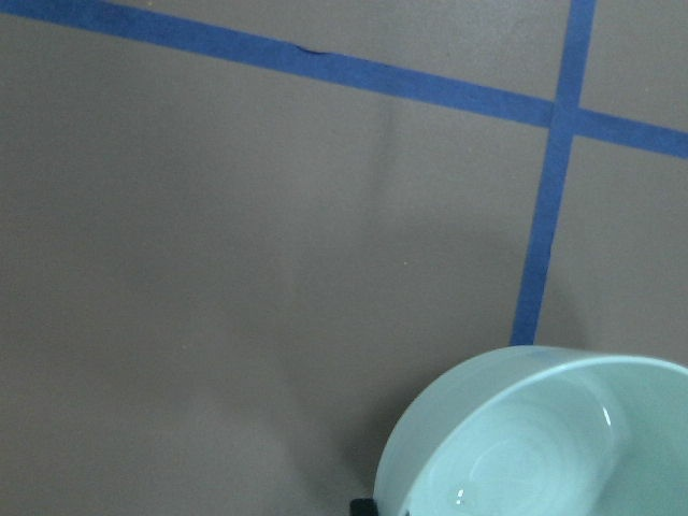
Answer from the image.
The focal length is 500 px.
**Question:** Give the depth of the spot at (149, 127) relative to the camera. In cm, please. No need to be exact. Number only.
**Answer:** 16

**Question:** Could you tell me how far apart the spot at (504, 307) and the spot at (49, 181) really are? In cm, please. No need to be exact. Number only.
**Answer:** 16

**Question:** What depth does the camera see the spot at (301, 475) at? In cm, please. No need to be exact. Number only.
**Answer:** 18

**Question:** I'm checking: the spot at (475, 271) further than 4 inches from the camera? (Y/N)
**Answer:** Y

